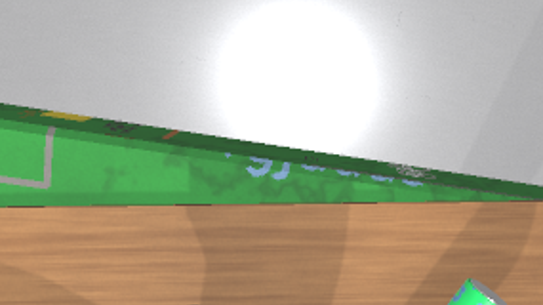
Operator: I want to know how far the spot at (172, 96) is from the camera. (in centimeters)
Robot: ~110.8 cm
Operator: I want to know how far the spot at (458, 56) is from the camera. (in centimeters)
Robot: ~105.9 cm
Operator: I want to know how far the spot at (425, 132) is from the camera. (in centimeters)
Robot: ~108.3 cm
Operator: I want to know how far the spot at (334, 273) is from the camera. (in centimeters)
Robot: ~18.0 cm
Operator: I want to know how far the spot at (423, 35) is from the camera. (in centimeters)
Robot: ~105.9 cm
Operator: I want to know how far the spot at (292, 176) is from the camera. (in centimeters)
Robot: ~17.8 cm
